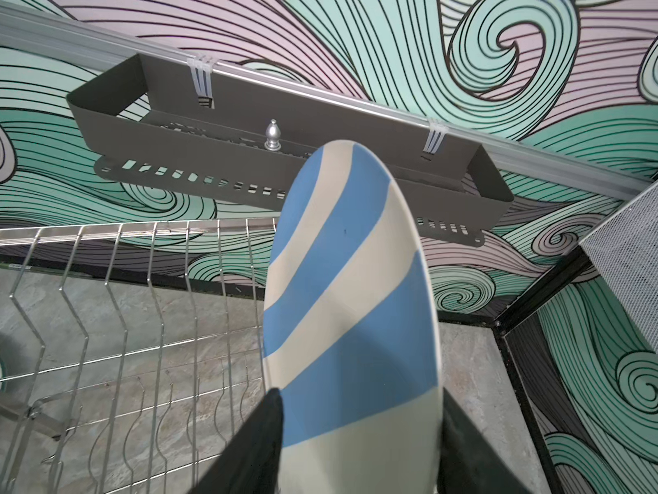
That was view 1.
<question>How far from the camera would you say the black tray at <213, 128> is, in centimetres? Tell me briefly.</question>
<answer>34.6 centimetres or so.</answer>
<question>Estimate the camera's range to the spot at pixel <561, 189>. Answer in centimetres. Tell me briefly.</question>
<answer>Maybe 41.9 centimetres.</answer>
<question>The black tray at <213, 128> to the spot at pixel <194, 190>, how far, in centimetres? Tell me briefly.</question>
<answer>Just about 11.7 centimetres.</answer>
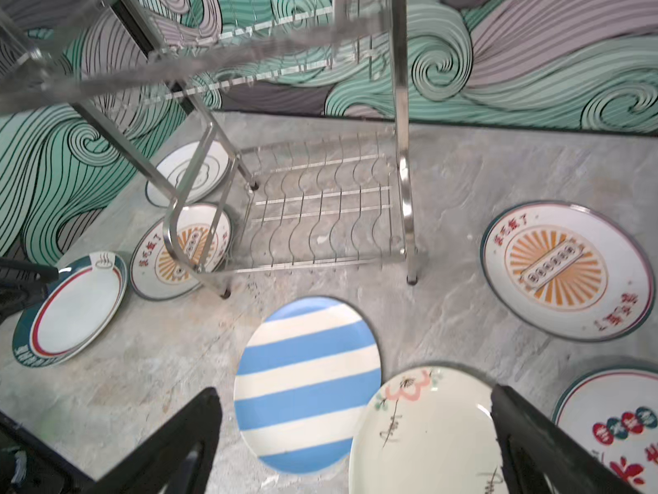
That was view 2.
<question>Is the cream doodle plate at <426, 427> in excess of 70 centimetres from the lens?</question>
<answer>No.</answer>
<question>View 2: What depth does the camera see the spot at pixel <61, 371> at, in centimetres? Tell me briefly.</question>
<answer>That's 49.6 centimetres.</answer>
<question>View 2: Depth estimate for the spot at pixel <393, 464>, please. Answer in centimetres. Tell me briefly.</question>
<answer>Depth: 31.2 centimetres.</answer>
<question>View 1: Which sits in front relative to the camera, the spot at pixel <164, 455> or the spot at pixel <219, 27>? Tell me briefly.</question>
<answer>It's the spot at pixel <219, 27>.</answer>
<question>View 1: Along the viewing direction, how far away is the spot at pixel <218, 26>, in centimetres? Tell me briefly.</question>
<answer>Estimated at 31.1 centimetres.</answer>
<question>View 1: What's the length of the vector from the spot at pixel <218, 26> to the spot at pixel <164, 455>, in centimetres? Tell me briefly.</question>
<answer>Straight line: 51.3 centimetres.</answer>
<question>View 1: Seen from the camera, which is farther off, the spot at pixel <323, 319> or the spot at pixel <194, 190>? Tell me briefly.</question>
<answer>The farther one is the spot at pixel <194, 190>.</answer>
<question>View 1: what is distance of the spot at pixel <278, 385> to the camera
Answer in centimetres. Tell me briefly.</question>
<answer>I'd say 18.2 centimetres.</answer>
